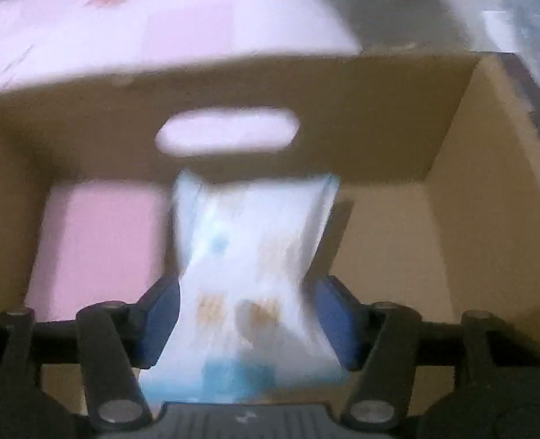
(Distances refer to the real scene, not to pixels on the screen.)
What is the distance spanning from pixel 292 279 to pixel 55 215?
16.2 cm

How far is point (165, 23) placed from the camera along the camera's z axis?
0.40 m

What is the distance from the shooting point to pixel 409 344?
79mm

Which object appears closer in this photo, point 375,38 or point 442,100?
point 442,100

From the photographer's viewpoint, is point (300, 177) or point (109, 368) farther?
point (300, 177)

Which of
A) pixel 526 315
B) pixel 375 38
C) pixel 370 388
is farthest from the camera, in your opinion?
pixel 375 38

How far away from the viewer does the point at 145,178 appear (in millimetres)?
273

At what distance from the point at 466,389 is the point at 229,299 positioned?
171mm

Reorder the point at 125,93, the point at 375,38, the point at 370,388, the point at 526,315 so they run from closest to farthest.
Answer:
the point at 370,388
the point at 526,315
the point at 125,93
the point at 375,38

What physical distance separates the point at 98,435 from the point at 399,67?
7.98 inches

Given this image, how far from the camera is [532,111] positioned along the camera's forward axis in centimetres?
40.3

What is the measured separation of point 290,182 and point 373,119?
0.07 m

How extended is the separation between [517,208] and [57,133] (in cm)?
25.6

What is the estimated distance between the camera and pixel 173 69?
0.20 metres

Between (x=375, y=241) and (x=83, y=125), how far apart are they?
0.19 m

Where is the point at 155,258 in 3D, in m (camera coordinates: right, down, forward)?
(-0.066, 0.023, 0.242)

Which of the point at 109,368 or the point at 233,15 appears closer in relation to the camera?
the point at 109,368

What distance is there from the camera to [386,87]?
21.1cm

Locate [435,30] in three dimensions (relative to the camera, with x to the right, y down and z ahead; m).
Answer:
(0.511, -0.563, 1.144)

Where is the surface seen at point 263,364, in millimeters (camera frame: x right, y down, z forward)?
(-3, 75, 212)

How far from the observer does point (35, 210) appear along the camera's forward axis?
244 millimetres

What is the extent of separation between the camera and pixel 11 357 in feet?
0.22

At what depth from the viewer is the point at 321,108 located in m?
0.22
